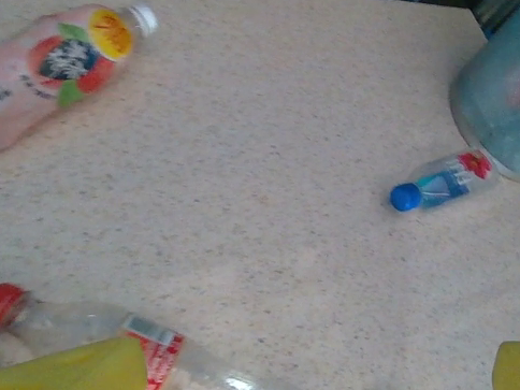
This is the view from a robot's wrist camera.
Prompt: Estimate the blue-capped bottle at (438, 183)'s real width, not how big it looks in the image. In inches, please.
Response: around 2.0 inches

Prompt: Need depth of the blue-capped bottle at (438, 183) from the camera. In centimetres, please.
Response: around 47.5 centimetres

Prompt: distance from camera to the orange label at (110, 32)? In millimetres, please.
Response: around 366 millimetres

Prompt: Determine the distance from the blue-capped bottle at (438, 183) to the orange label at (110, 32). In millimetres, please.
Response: around 363 millimetres

